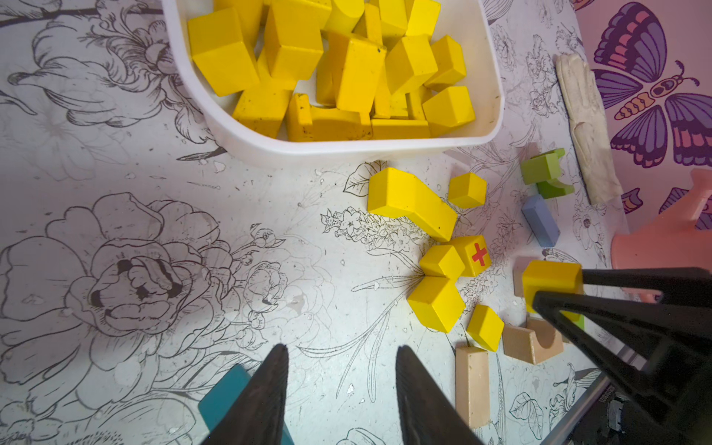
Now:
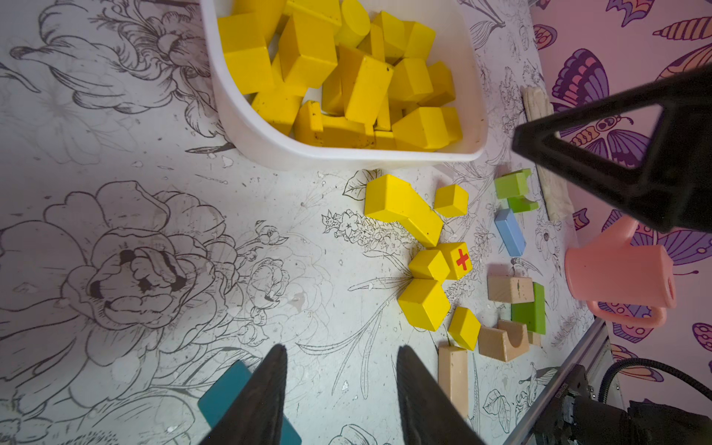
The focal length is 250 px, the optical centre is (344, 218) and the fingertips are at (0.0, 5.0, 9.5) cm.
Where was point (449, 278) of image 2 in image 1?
[464, 275]
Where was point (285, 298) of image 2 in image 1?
[283, 301]
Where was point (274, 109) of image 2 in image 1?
[261, 106]
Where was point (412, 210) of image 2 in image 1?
[419, 204]
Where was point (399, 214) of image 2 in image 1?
[403, 209]
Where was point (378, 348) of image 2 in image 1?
[386, 349]
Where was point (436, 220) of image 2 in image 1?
[449, 212]
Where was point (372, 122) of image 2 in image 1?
[367, 110]
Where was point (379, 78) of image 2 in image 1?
[369, 61]
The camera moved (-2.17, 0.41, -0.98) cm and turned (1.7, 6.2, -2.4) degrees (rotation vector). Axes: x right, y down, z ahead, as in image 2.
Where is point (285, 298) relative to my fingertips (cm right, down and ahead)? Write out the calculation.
Match in image 1: (283, 301)
Lens distortion: small
With the camera's turn undone = (283, 301) rotated by (-1.7, -6.2, 2.4) degrees = (249, 309)
Disparity in x = 249 - 285 = -36 px
Pixels from centre = 249 - 344 = -95 px
Depth = (focal length × move right - pixels from centre × move ahead) / disparity = (250 × (-2.17) - (-95) × (-0.98)) / (-36) = (-542.5 - 93.1) / (-36) = -635.6 / (-36) = 17.7 cm
Right of the camera ≈ -4.1 cm
Down from the camera ≈ 5.3 cm
Offset = (right, down, depth) - fingertips = (-4.1, 5.3, 17.7) - (0.0, 5.0, 9.5) = (-4.1, 0.3, 8.2) cm
Between the fingers? no
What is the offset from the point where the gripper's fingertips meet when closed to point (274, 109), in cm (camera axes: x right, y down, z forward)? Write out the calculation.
Match in image 1: (261, 106)
Lens distortion: small
With the camera's turn undone = (261, 106) rotated by (-1.7, -6.2, 2.4) degrees = (236, 106)
Disparity in x = 236 - 274 = -38 px
Pixels from centre = 236 - 344 = -108 px
Depth = (focal length × move right - pixels from centre × move ahead) / disparity = (250 × (-2.17) - (-108) × (-0.98)) / (-38) = (-542.5 - 105.84) / (-38) = -648.34 / (-38) = 17.1 cm
Right of the camera ≈ -4.8 cm
Down from the camera ≈ -7.0 cm
Offset = (right, down, depth) - fingertips = (-4.8, -7.0, 17.1) - (0.0, 5.0, 9.5) = (-4.8, -12.0, 7.6) cm
Between the fingers? no
